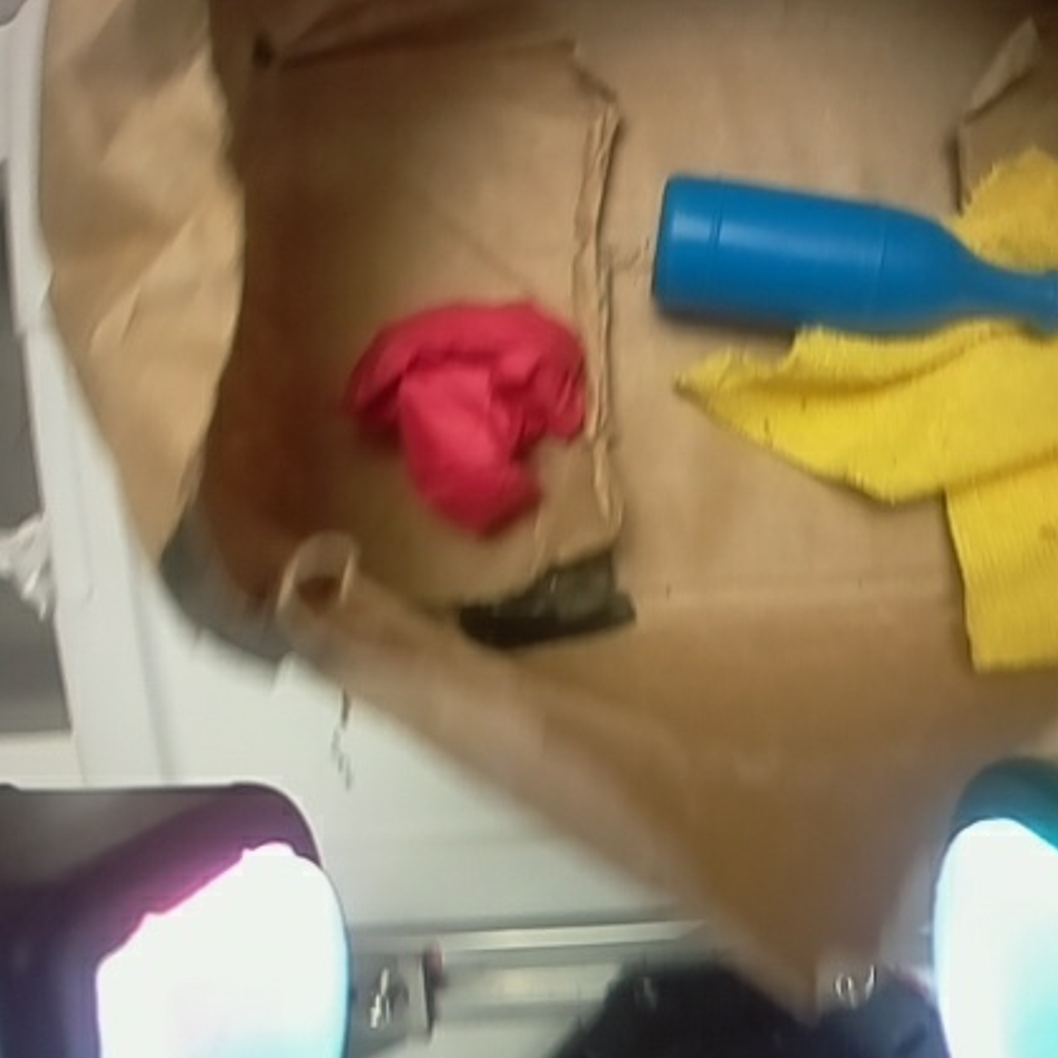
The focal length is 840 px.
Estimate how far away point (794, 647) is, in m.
0.247
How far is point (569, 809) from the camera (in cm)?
13.7
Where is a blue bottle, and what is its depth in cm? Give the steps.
Pixel: (766, 256)
Endpoints: (861, 331), (877, 206)
Size in pixels = √((877 − 861)² + (331 − 206)²) = 126 px
Physical size ≈ 3.3 cm
Distance from the camera = focal length × physical size / size in pixels = 840 × 3.3 / 126 = 22.0 cm
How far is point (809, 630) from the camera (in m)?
0.251
